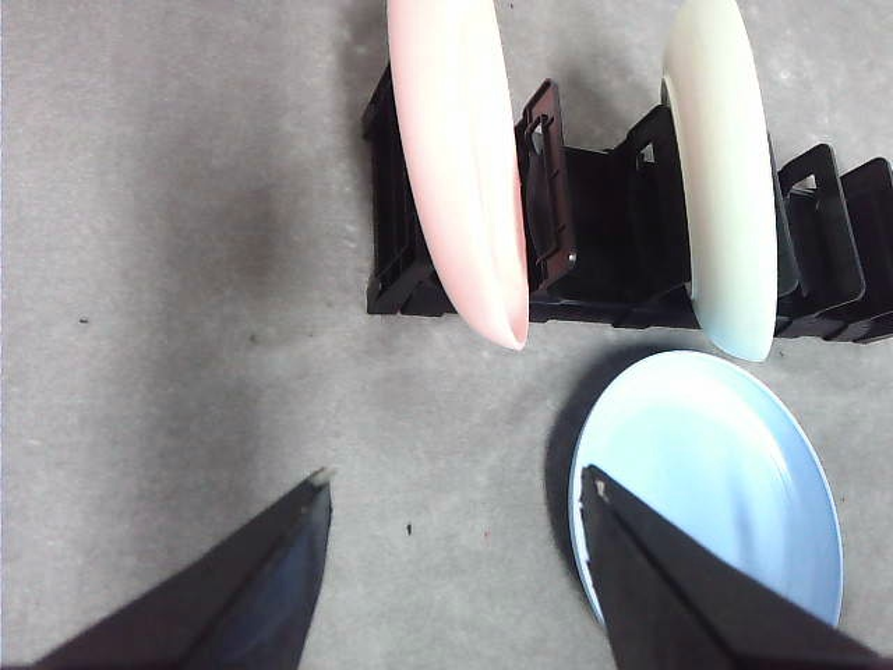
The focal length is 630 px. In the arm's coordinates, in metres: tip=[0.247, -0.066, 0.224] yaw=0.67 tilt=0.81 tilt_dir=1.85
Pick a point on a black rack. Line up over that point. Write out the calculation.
Black rack: pixel (600, 237)
Going straight down, the gripper lands at: (300, 547)
Error right in the image ≈ 0.175 m
Error up in the image ≈ 0.195 m
Image right, in the arm's axes = (cos(yaw), sin(yaw)) = (cos(0.67), sin(0.67)) = (0.784, 0.621)
Image up, in the arm's axes = (-sin(yaw), cos(yaw)) = (-0.621, 0.784)
Move = error right × image right + error up × image up = 0.175 × (0.784, 0.621) + 0.195 × (-0.621, 0.784) = (0.016, 0.262) m
Target = tip + move = (0.247, -0.066) + (0.016, 0.262) = (0.263, 0.196) m
Length of the move = √(0.016² + 0.262²) = 0.262 m
Lined up already (within 0.02 m)? 0.262 ≥ 0.02, so no
